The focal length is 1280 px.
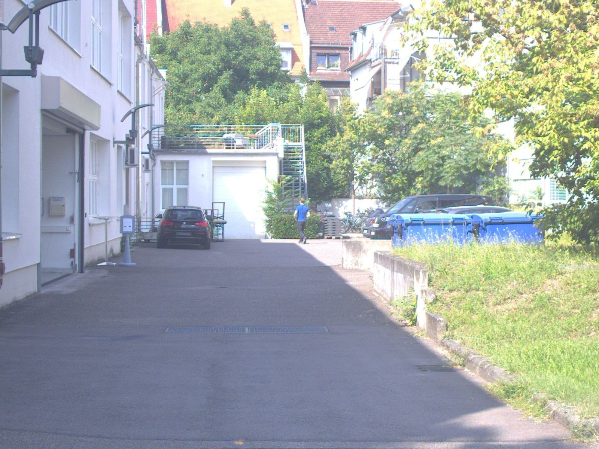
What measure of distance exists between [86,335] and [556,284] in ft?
19.0

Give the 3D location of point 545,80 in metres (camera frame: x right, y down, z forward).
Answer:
(3.29, -1.92, 17.17)

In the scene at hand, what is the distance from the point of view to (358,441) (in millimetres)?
8650

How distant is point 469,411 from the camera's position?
10064 mm

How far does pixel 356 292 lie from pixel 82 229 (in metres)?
8.66

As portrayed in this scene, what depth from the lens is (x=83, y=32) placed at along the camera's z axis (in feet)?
91.4

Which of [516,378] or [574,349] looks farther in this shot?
[574,349]

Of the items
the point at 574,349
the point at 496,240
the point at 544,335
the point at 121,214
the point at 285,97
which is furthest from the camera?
the point at 285,97

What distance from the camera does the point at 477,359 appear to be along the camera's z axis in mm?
13085

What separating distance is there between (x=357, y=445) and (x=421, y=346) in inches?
268

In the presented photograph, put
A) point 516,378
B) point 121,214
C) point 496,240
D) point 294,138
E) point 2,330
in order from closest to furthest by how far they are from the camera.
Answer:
point 516,378
point 2,330
point 496,240
point 121,214
point 294,138

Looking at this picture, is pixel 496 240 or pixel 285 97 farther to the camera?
pixel 285 97

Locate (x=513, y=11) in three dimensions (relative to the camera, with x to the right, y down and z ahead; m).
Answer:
(3.00, -2.96, 17.99)

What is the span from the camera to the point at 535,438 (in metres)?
8.83

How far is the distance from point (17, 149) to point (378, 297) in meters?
6.29

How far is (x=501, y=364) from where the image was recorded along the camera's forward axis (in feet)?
39.7

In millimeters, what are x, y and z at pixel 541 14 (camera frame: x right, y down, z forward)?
(3663, -3159, 19404)

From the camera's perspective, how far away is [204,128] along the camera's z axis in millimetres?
78135

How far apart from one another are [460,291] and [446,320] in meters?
1.37

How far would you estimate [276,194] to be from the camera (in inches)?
2312

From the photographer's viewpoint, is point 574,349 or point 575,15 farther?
point 575,15

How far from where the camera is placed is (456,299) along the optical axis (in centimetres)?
1595

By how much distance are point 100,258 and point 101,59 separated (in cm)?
464
